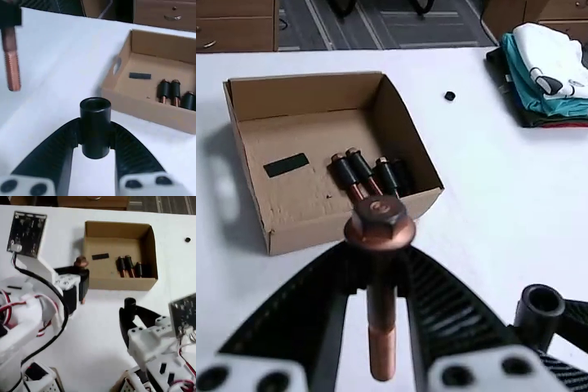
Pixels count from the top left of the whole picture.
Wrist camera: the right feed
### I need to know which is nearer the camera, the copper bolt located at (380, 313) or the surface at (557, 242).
The copper bolt located at (380, 313) is closer.

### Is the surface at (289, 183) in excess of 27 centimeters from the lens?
Yes.

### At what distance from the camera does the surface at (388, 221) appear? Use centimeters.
10.7 centimeters or so.

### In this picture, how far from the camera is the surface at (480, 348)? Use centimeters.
I'd estimate 8.2 centimeters.

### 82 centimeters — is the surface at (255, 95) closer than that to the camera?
Yes.

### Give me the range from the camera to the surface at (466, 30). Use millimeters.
2271 millimeters.

